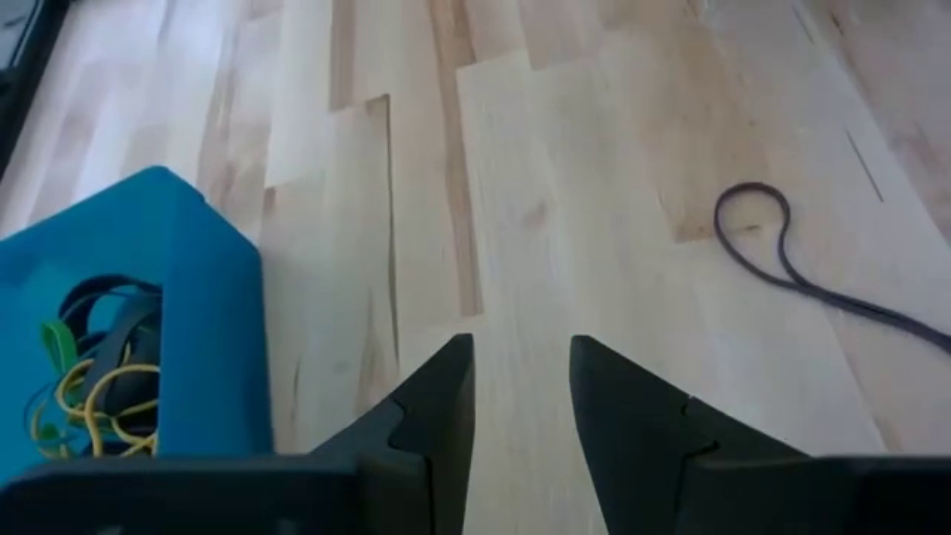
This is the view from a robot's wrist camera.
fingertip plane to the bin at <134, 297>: 14.1cm
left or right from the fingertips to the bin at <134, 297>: left
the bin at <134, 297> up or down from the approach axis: down
